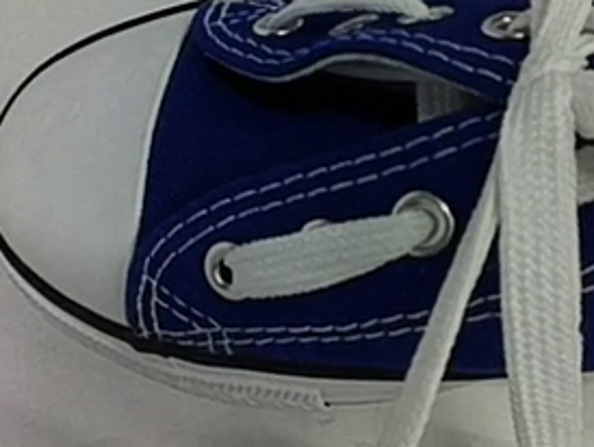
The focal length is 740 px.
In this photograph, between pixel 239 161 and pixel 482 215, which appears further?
pixel 239 161

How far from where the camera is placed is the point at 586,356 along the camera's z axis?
109 millimetres

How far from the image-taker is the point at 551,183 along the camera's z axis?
8.5 cm

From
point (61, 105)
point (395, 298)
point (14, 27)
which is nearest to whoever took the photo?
point (395, 298)

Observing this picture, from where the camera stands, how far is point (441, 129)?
10.5cm

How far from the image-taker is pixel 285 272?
0.11 m

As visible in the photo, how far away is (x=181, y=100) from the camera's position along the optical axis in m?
0.13

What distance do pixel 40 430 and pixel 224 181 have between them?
95mm

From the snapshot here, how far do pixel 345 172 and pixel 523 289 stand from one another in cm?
3.6

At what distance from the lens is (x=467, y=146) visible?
0.10m

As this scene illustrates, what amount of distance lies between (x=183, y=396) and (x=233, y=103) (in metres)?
0.07

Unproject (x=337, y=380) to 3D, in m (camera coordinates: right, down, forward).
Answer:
(0.007, 0.030, 0.141)

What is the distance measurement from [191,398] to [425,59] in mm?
97

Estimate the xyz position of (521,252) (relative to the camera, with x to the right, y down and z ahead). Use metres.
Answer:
(0.027, 0.004, 0.085)

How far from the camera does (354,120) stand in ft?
0.40

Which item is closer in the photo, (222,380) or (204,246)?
(204,246)

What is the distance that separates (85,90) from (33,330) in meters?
0.07

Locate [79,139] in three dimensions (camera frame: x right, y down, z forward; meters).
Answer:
(-0.043, -0.015, 0.140)

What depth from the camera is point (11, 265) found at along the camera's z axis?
14.6 cm

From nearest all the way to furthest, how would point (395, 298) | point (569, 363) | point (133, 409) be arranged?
point (569, 363) < point (395, 298) < point (133, 409)

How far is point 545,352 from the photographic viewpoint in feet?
0.28

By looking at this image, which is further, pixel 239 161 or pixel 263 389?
pixel 263 389
